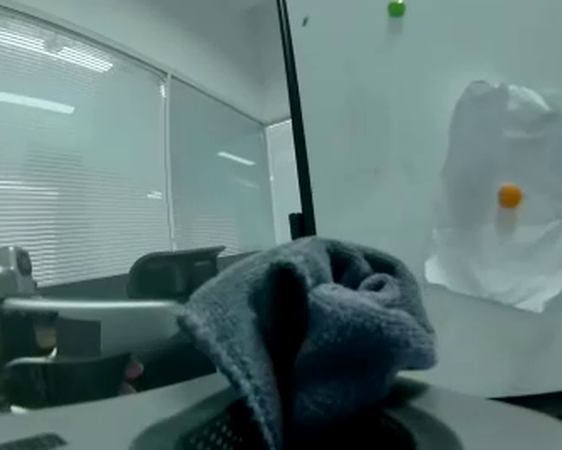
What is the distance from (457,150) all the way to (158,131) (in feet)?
5.800

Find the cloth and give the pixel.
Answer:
(316, 333)

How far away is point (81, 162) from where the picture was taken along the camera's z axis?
45.62 inches

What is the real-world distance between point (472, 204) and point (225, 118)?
2248 millimetres

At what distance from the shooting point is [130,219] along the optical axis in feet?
4.530

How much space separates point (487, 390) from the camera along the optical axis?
25.3cm

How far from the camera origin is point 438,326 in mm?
296

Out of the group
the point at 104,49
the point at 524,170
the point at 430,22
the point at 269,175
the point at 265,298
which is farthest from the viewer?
the point at 269,175

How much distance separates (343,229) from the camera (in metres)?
0.370

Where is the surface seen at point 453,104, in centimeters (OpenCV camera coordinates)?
(23.5, -17.0, 29.1)

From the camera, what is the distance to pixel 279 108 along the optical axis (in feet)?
8.684

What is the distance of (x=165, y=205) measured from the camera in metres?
1.602

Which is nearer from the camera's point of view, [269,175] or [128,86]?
[128,86]

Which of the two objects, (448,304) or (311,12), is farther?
(311,12)

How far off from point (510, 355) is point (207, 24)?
2.873 m

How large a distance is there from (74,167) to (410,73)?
150.2 cm

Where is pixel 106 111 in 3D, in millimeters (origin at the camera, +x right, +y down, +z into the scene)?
(-1022, -670, 1285)

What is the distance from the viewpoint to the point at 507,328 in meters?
0.249
